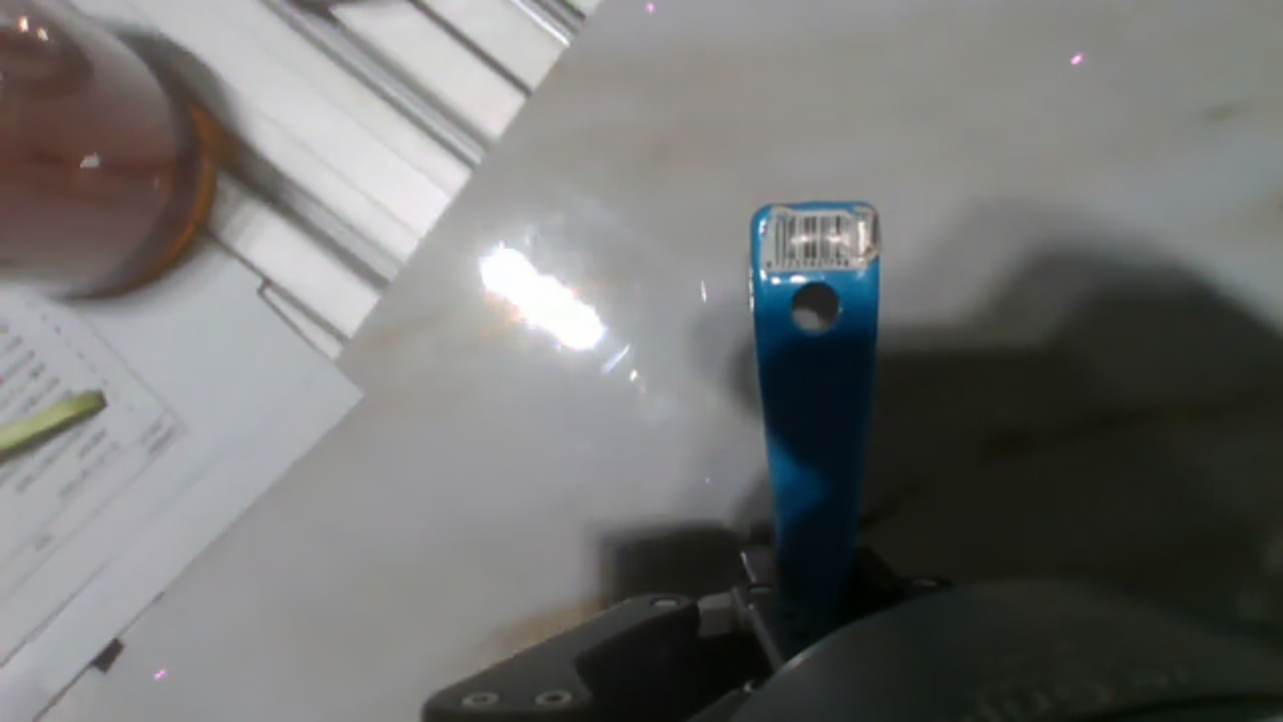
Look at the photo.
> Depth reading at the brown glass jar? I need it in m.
0.217 m.
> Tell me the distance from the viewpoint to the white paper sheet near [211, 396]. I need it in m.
0.258 m.
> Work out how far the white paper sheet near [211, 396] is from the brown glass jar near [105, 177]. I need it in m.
0.068 m.
